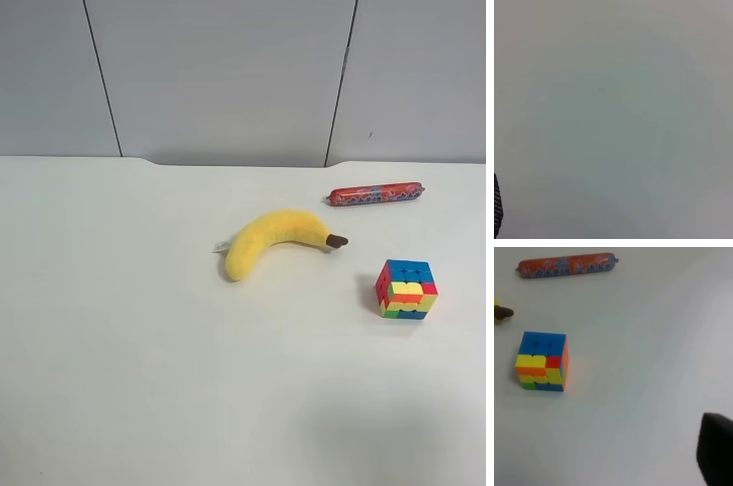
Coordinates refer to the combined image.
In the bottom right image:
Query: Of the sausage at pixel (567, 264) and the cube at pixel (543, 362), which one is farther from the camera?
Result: sausage
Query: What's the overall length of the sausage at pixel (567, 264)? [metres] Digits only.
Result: 0.203
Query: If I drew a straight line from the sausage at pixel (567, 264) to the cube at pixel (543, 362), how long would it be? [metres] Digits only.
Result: 0.295
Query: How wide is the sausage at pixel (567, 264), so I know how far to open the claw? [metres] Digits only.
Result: 0.035
